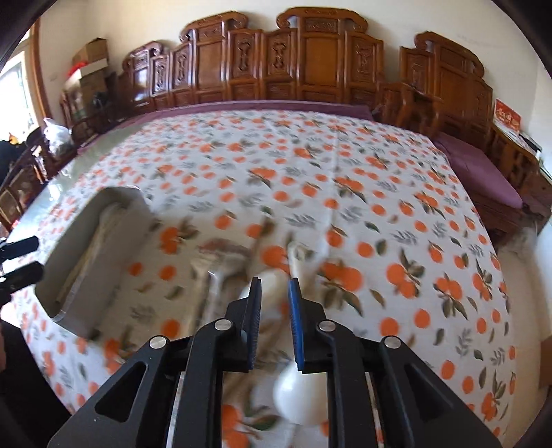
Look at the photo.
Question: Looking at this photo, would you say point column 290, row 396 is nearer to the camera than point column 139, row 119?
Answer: yes

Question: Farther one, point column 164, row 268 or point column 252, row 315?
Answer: point column 164, row 268

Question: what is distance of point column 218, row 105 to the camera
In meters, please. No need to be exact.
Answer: 1.08 m

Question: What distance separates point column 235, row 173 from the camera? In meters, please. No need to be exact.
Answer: 0.34 m

